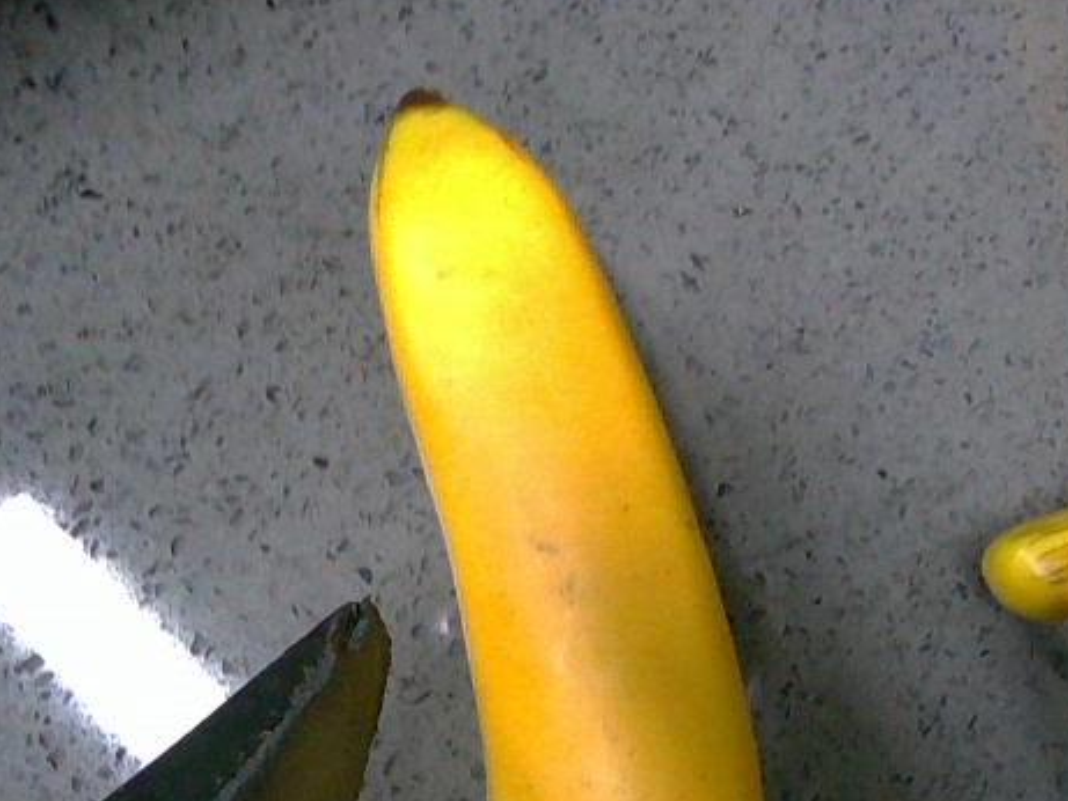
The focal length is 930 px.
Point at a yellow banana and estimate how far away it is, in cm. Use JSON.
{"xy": [617, 735], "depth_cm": 11.0}
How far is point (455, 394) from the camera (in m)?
0.12
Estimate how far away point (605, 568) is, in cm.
11.7
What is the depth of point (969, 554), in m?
0.16
